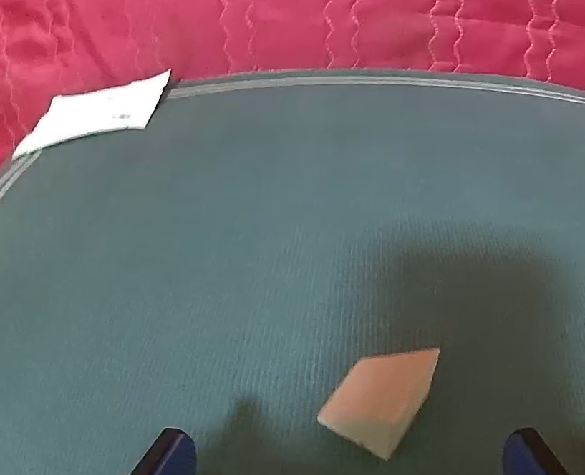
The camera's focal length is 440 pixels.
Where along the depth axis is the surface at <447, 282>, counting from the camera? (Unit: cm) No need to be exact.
18 cm
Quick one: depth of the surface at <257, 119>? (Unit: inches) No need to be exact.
13 in
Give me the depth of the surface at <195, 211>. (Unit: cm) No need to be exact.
24 cm
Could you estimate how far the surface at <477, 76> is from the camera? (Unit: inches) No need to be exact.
15 in
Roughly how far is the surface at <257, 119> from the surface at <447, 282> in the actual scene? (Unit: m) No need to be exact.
0.21 m
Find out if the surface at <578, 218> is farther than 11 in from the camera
nope
